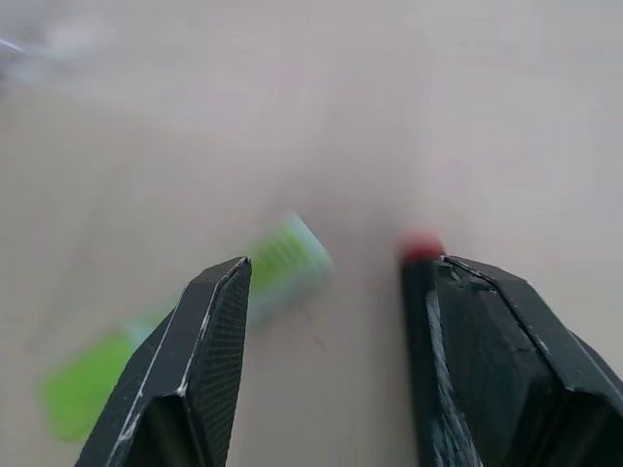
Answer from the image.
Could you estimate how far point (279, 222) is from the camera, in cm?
15.3
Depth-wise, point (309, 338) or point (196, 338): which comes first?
point (196, 338)
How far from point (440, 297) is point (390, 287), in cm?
3.8
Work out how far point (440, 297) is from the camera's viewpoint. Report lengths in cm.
9.7
